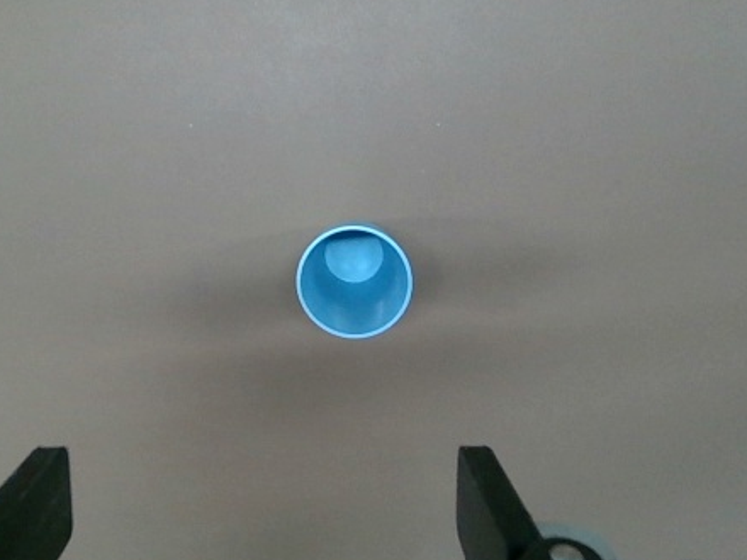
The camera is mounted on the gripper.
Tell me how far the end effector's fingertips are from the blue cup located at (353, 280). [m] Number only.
0.387
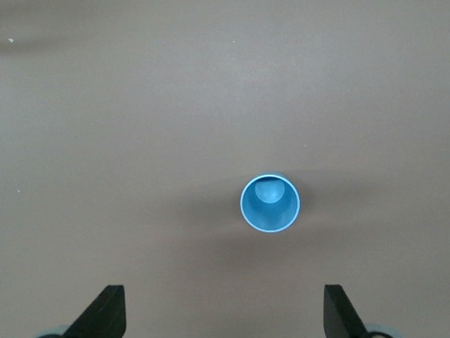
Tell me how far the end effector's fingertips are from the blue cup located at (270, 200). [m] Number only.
0.386
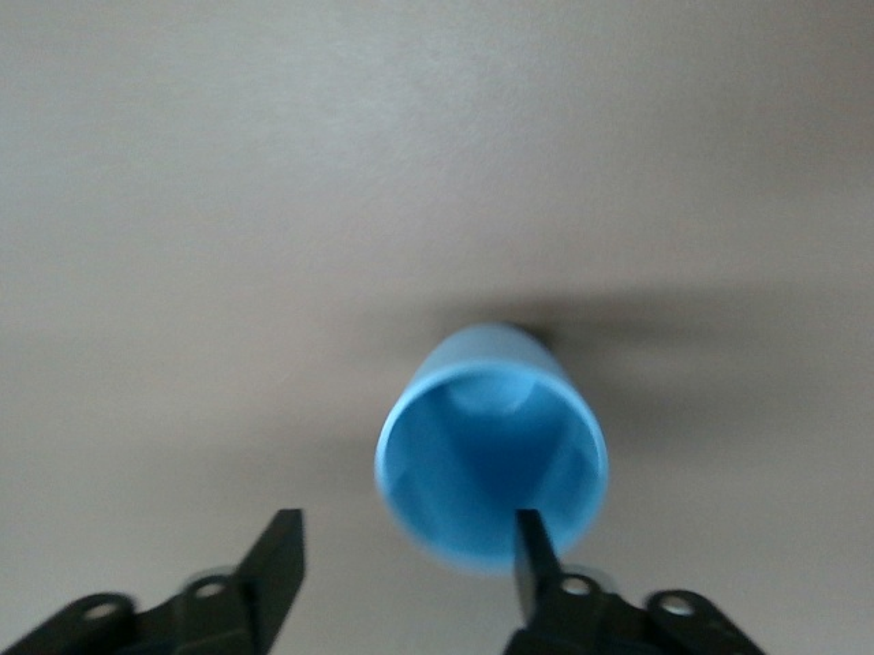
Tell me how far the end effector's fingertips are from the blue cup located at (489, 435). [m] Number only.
0.104
